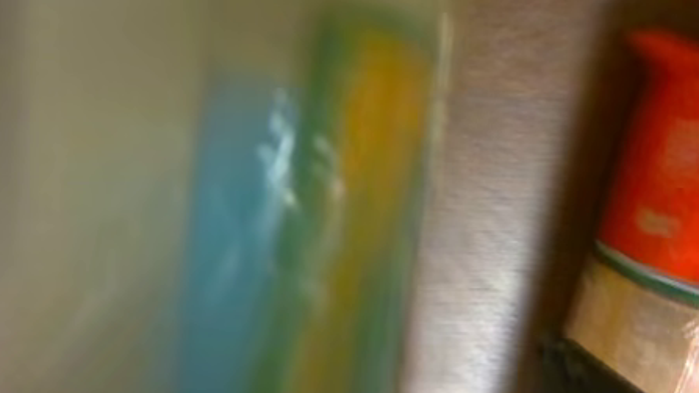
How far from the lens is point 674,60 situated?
133mm

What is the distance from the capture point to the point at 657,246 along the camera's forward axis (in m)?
0.14

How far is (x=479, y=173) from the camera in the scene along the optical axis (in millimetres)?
166

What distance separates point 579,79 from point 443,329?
0.10 m

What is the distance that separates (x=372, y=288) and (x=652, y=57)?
11.2 centimetres

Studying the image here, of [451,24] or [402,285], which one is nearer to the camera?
[451,24]

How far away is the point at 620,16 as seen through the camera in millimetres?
152

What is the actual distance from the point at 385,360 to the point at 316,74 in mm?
105

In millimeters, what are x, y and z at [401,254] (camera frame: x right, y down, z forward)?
(18, 19, 173)

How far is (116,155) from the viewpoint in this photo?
154 millimetres

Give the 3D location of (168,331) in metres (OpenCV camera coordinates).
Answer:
(-0.061, 0.045, 0.175)

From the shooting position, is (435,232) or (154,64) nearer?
(154,64)

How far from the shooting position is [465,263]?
0.578ft

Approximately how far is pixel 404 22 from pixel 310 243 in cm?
7.6

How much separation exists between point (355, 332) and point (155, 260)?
0.236ft

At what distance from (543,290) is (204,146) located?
0.13 m

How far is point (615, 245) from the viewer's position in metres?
0.15

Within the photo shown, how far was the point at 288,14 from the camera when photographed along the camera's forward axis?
0.14 meters

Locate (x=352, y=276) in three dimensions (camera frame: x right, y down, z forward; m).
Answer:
(0.001, 0.027, 0.174)

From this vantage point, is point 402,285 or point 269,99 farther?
point 402,285

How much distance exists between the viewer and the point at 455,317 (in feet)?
0.60
